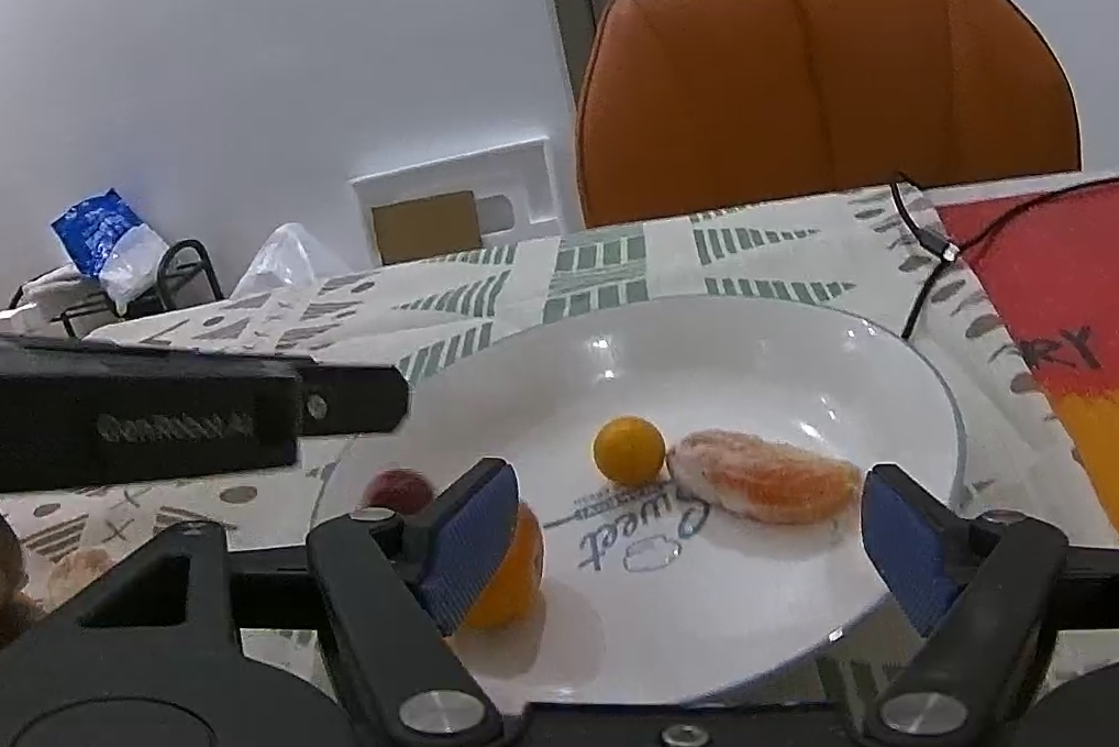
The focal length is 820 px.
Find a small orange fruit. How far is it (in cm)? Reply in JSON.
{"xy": [628, 449], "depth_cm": 27.8}
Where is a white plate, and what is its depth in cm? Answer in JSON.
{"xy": [671, 599], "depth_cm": 23.1}
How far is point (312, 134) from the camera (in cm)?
170.5
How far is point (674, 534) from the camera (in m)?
0.259
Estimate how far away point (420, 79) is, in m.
1.670
